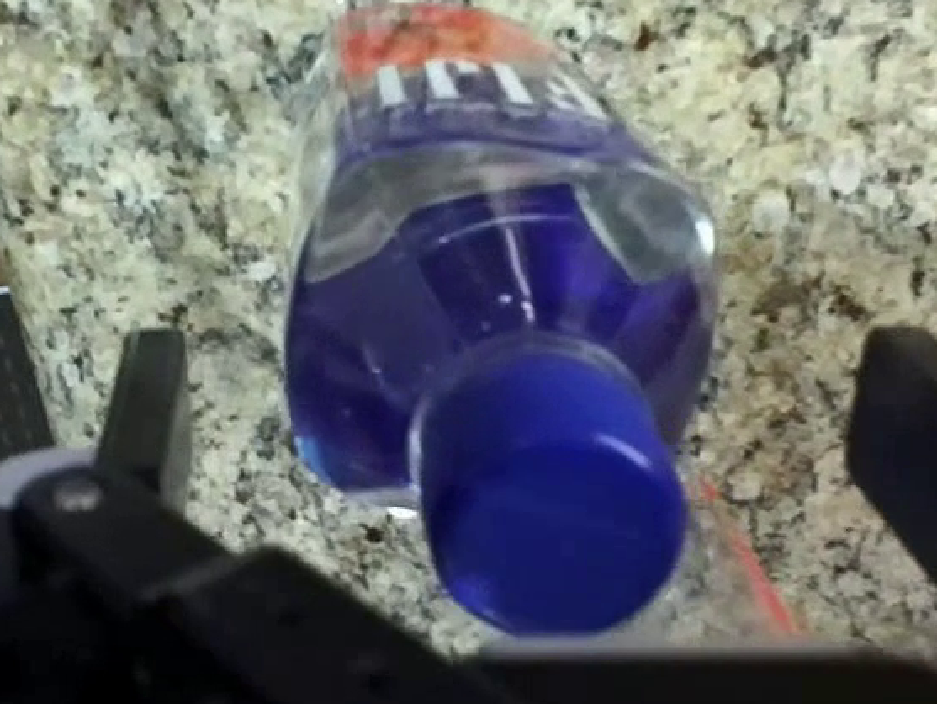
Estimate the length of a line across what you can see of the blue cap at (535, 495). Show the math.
Real size ≈ 2.9 cm
Opposite edges: (425, 515), (675, 470)
Apparent size = √((675 − 425)² + (515 − 470)²) = 254 px
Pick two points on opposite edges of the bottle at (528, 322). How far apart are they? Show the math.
Real size ≈ 6.3 cm
Opposite edges: (290, 304), (709, 337)
Apparent size = √((709 − 290)² + (337 − 304)²) = 420 px
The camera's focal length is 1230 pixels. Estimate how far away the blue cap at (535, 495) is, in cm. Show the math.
Distance from the camera = focal length × real size / apparent size = 1230 × 2.9 / 254 = 14.0 cm
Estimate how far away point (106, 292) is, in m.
0.33
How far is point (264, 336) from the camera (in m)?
0.33
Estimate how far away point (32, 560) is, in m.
0.11
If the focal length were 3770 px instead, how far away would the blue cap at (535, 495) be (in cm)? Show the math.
Distance from the camera = focal length × real size / apparent size = 3770 × 2.9 / 254 = 43.0 cm
